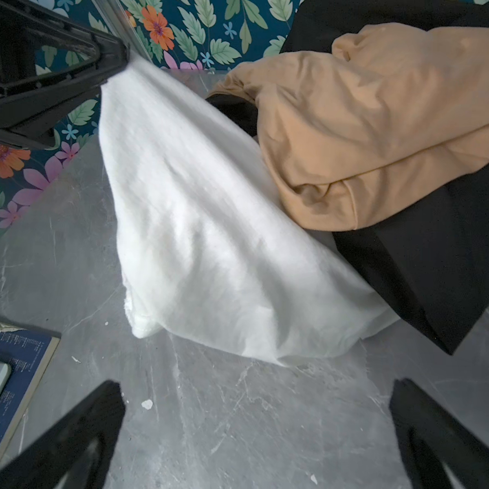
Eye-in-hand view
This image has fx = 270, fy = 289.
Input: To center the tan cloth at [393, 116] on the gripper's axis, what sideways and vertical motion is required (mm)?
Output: right: 109 mm, up: 70 mm
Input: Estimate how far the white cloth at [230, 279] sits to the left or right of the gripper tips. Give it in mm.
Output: left: 12 mm
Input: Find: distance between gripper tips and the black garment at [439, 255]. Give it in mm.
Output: 169 mm
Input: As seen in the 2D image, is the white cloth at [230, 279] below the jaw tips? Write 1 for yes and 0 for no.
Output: 0
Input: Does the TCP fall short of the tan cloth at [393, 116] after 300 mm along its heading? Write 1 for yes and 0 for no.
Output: 0
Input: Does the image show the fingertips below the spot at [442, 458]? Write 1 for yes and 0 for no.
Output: 0
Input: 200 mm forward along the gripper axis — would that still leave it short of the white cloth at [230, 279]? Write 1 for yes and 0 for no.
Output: 0
